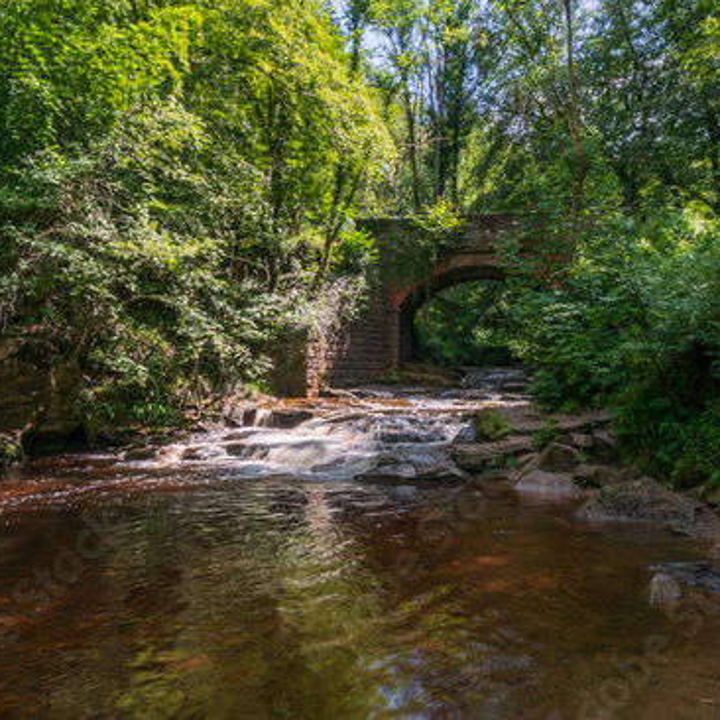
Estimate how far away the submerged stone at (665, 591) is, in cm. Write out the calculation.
Edges: (645, 590), (681, 590)
True size ≈ 20.1 cm
Apparent size = 681 - 645 = 36 px
Focal length ≈ 450 px
Depth = focal length · true size / apparent size = 450 · 20.1 / 36 = 251.2 cm
